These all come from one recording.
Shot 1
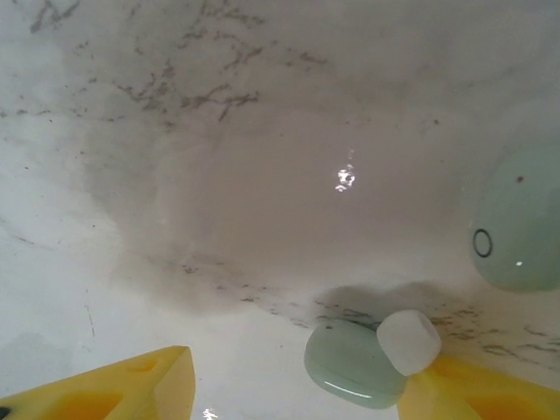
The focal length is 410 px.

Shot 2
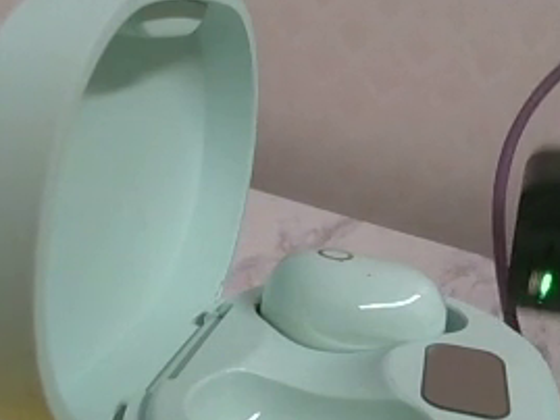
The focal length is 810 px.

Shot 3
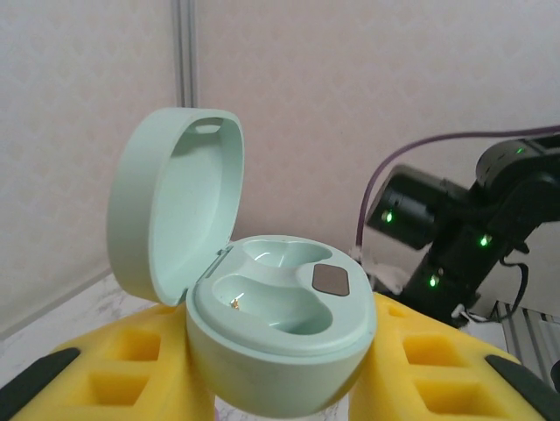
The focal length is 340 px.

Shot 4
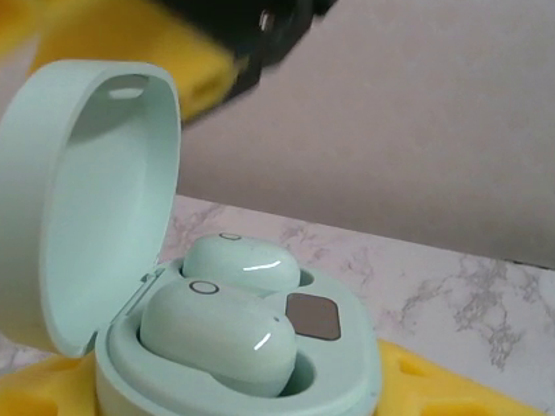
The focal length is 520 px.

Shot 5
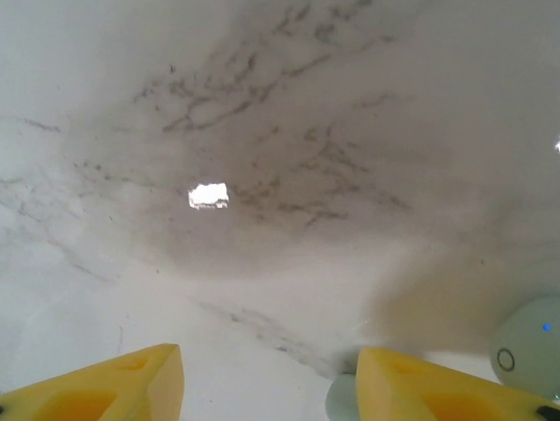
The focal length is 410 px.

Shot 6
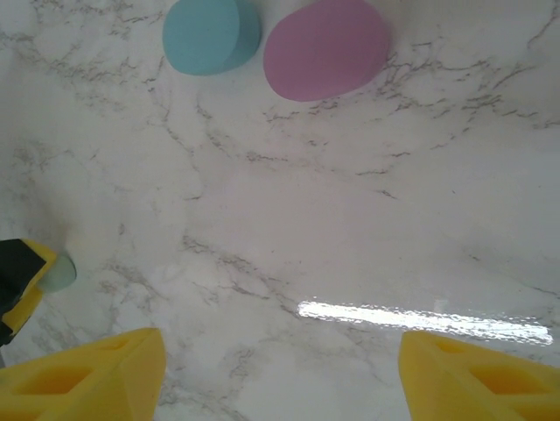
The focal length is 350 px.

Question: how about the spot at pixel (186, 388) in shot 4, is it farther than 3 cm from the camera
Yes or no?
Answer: Yes.

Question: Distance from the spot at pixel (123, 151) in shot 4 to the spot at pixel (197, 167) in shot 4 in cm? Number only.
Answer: 73.2

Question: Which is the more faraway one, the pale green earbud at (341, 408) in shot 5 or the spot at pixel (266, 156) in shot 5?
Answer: pale green earbud at (341, 408) in shot 5

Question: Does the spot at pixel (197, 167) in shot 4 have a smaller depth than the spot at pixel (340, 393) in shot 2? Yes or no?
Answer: No.

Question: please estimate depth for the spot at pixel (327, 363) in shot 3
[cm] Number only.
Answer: 6.4

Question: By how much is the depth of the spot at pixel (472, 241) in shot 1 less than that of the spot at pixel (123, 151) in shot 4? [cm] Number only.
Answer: 3.4

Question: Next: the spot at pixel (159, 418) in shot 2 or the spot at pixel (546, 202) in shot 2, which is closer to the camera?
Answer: spot at pixel (159, 418) in shot 2

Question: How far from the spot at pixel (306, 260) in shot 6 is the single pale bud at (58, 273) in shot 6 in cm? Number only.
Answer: 30.3

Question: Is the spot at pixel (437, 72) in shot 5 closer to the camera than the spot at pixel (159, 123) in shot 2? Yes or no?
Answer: Yes.

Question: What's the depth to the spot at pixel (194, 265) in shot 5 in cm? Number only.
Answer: 10.4

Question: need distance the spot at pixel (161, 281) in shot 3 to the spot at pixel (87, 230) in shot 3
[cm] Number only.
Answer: 65.0

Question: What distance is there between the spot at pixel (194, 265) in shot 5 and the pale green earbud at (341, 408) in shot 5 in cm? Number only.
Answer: 5.3

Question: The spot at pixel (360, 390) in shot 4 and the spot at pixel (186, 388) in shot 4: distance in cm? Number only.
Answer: 2.1

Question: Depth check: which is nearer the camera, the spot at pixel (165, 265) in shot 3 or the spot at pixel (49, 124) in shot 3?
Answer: spot at pixel (165, 265) in shot 3

